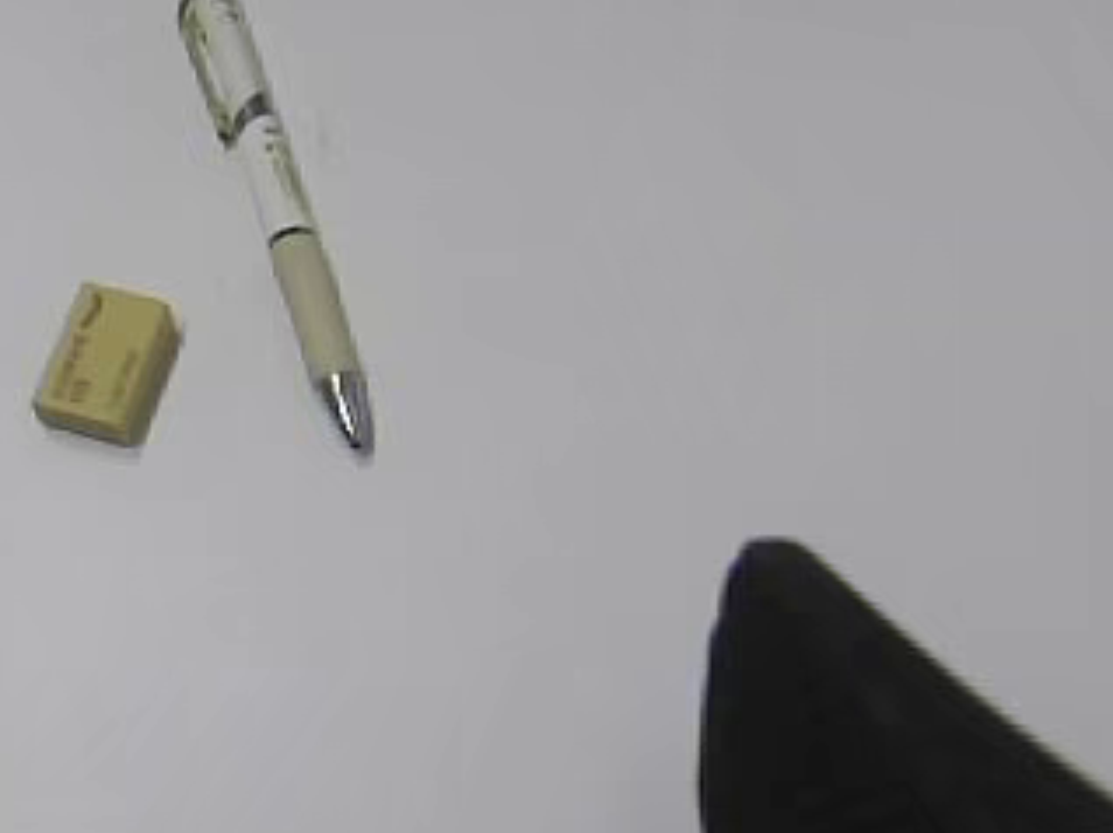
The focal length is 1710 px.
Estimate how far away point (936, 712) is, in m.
0.095
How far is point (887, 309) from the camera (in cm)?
38.4
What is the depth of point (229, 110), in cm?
40.9
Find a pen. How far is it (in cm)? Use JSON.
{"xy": [215, 22], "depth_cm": 42.1}
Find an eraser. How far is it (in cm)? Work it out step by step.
Position in the image: (113, 355)
Endpoints: (85, 430), (136, 296)
Apparent span = √((136 - 85)² + (430 - 296)²) = 143 px
Actual span ≈ 3.2 cm
Depth = focal length · actual span / apparent span = 1710 · 3.2 / 143 = 38.3 cm
